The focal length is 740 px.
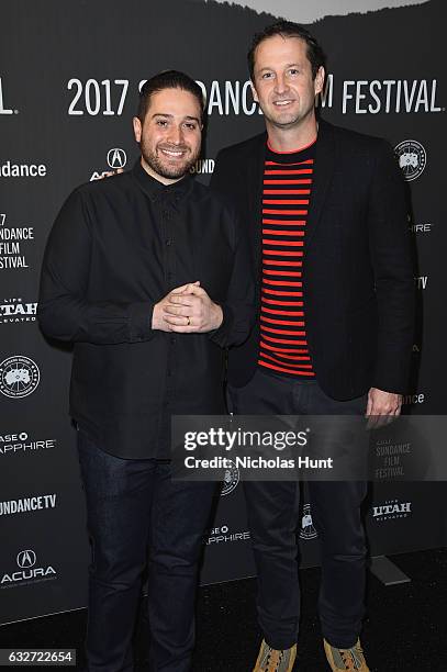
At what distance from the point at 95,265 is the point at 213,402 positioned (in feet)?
1.80

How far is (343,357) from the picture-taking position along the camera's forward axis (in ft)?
7.95

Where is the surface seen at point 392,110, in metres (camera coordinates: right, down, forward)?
(0.70, -0.94, 3.07)

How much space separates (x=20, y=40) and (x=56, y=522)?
73.1 inches

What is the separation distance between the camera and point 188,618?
2.43m

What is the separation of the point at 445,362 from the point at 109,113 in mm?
1852

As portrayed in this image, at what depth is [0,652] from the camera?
281 centimetres

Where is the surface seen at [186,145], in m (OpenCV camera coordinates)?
(-0.11, -0.54, 2.11)

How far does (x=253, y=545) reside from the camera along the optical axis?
2.66 meters

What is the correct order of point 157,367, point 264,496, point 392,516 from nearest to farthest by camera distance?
point 157,367 → point 264,496 → point 392,516

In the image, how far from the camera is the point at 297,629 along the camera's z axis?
8.76 ft

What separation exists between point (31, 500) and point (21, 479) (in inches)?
4.0

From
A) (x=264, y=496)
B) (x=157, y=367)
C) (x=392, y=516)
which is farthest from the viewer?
(x=392, y=516)

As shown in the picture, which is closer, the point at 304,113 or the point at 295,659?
the point at 304,113

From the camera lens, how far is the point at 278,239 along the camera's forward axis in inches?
94.5

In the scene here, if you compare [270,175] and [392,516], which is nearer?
[270,175]

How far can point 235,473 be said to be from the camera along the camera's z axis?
3.25 metres

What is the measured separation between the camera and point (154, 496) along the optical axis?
2.34m

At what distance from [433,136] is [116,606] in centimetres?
226

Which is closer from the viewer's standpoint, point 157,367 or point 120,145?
point 157,367

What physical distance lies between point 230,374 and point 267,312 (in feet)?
0.92

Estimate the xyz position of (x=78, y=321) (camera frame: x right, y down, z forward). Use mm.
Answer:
(-404, -41, 2059)

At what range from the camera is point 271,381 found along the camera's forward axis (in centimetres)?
249
